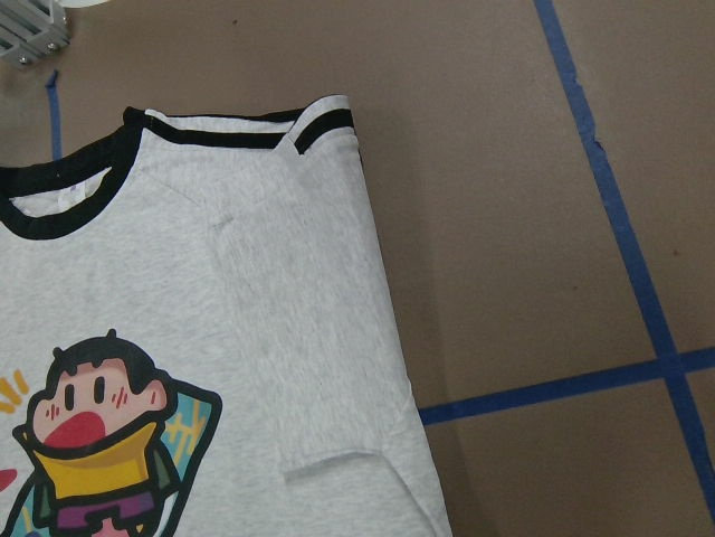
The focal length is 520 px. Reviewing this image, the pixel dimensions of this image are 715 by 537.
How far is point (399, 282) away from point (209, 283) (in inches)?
5.44

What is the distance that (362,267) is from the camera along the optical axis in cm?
31.8

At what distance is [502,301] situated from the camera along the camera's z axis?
12.01 inches

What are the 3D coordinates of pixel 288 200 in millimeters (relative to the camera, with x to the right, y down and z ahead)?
(-48, -45, 355)

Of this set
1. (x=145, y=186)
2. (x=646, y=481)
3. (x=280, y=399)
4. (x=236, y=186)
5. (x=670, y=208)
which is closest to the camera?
(x=646, y=481)

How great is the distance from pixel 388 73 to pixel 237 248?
161mm

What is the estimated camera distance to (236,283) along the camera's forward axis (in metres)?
0.359

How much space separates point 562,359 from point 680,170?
12.5 cm

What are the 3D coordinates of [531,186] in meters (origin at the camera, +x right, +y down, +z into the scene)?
(0.104, -0.049, 0.313)

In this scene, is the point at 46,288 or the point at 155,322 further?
the point at 46,288

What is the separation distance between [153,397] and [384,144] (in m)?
0.239

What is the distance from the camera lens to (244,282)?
1.172ft

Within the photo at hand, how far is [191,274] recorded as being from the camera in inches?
14.72

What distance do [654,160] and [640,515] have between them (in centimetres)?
19.1

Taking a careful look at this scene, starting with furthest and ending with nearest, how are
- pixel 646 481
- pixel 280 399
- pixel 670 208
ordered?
pixel 280 399 > pixel 670 208 > pixel 646 481

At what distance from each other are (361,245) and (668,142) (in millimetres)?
185

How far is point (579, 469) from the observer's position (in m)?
0.276

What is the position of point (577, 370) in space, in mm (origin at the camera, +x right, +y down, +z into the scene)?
(121, 57, 286)

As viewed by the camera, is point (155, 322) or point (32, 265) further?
point (32, 265)

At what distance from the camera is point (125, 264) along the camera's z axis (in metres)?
0.395

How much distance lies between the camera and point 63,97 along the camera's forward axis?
1.483 feet

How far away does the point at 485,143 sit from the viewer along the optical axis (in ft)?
1.072
